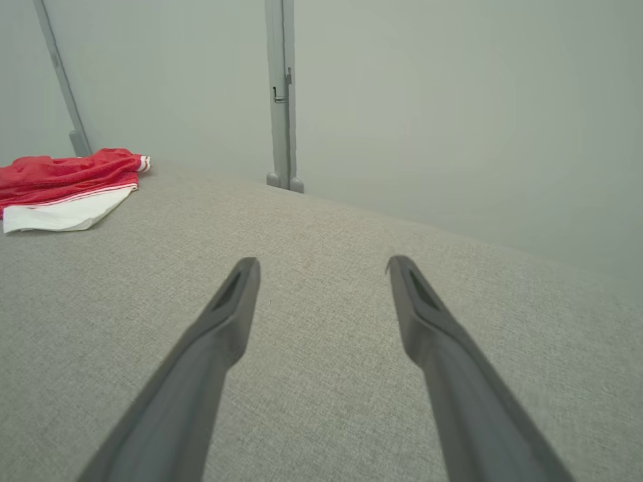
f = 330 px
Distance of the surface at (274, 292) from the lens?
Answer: 28 centimeters
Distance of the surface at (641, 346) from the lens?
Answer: 26 centimeters
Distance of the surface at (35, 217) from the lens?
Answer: 37 centimeters
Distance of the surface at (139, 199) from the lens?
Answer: 43 centimeters
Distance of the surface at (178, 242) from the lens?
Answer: 34 centimeters
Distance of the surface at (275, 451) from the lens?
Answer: 18 centimeters
